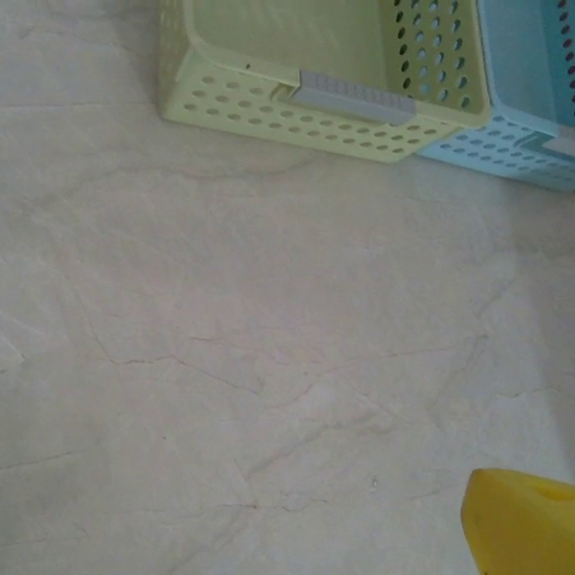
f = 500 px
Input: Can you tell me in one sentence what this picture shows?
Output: Two perforated plastic baskets, one pale green and one light blue, sit side by side on a light marble-patterned surface, with part of a yellow object at the lower right.
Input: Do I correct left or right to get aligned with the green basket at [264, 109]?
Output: Pretty sure it's right.
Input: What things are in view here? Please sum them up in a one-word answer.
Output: Baskets
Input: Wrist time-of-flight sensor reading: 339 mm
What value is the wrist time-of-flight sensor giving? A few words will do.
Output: It reads 339 mm.
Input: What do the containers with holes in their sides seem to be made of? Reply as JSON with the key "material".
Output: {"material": "plastic"}
